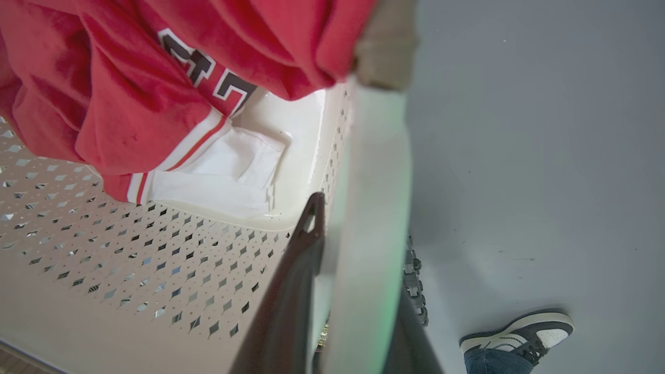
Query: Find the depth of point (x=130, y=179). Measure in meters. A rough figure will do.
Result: 0.24 meters
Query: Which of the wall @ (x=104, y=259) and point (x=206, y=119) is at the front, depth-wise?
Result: Point (x=206, y=119)
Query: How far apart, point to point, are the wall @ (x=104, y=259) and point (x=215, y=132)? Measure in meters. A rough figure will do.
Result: 0.15 meters
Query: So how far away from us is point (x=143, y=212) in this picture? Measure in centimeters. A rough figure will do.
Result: 26 centimeters
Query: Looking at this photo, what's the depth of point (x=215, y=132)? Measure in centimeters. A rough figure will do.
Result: 19 centimeters
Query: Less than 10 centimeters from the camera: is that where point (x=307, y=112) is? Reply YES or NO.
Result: NO
